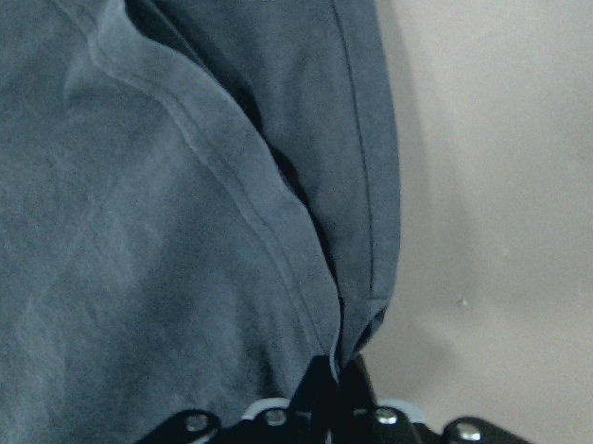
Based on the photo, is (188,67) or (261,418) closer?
(261,418)

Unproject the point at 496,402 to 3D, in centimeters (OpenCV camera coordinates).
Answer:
(7.8, 7.1, 17.1)

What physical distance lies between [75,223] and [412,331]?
13.7 centimetres

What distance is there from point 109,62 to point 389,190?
0.112 meters

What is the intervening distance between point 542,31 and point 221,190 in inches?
5.14

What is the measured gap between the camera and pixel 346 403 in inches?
4.53

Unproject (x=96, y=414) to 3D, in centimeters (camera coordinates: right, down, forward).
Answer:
(-7.9, 7.6, 17.3)

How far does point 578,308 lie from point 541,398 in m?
0.038

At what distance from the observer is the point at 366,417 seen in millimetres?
103

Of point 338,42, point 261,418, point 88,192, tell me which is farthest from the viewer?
point 88,192

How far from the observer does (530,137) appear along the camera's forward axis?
162 millimetres

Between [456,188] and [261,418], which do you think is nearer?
[261,418]

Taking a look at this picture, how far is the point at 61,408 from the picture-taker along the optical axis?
17.2cm

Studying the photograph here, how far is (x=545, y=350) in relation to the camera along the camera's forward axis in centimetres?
16.7

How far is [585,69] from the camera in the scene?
158mm

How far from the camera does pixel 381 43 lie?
146 millimetres

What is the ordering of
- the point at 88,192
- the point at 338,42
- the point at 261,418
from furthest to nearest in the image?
1. the point at 88,192
2. the point at 338,42
3. the point at 261,418

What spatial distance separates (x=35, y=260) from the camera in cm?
17.1

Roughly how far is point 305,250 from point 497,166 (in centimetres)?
7.9

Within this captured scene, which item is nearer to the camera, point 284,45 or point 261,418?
point 261,418

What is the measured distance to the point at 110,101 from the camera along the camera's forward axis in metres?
0.165

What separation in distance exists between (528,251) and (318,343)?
8.7 cm

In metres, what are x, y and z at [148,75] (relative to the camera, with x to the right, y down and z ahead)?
(-0.054, -0.054, 0.161)
